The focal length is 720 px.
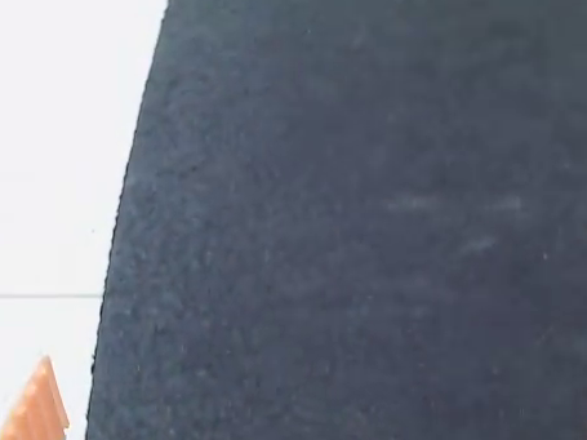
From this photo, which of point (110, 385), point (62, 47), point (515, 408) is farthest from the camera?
point (62, 47)

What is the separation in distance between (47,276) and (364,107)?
23.2 centimetres

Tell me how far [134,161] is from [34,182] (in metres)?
0.085

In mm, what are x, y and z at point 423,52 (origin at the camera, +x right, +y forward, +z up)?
(87, 464, 114)

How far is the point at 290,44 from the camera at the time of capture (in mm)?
484

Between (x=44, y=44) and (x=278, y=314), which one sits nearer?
(x=278, y=314)

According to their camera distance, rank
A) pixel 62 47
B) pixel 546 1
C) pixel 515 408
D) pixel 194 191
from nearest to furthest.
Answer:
pixel 515 408 → pixel 194 191 → pixel 546 1 → pixel 62 47

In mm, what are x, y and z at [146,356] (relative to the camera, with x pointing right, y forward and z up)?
(-83, 387, -76)

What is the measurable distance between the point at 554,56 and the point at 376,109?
0.133 meters

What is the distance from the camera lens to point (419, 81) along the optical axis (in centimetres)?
45.2

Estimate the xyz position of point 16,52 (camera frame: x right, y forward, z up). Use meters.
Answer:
(-0.241, 0.551, 0.147)

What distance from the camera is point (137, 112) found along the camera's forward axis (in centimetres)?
48.4

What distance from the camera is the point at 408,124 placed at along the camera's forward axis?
0.436 metres

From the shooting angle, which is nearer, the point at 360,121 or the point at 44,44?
the point at 360,121

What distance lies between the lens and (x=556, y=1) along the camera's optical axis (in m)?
0.475

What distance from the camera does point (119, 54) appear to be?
1.702ft

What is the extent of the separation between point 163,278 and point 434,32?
24.6cm

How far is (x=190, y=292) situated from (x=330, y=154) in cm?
11.9

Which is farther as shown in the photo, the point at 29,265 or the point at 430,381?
the point at 29,265

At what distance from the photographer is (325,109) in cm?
45.1

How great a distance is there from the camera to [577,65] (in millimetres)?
443

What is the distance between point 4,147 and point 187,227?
0.185 meters

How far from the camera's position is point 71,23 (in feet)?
1.811
